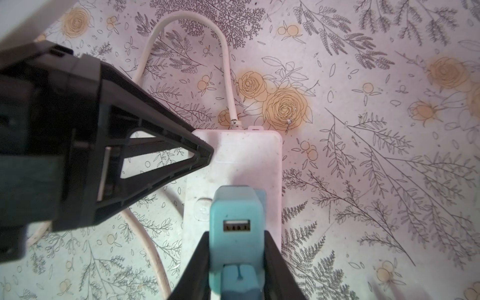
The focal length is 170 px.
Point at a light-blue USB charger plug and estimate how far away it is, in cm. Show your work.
Pixel: (235, 218)
Opposite edges: (209, 242), (264, 242)
Apparent span = 264 - 209 = 55 px
Physical span ≈ 2.5 cm
Distance from the camera = focal length · physical span / apparent span = 170 · 2.5 / 55 = 7.7 cm
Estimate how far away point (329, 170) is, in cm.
15.2
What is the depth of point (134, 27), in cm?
20.0
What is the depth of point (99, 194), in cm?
8.0
